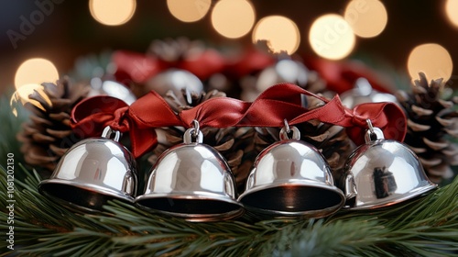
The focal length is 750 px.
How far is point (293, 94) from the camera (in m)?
0.347
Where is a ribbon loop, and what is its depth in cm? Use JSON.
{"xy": [234, 114], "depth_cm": 33.8}
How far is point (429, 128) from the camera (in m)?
0.386
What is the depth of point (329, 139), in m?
0.356
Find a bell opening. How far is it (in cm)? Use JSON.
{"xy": [189, 206], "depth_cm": 32.9}
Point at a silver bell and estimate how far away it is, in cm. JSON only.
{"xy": [191, 183], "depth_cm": 31.3}
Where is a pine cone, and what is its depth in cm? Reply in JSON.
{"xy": [212, 136], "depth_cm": 35.3}
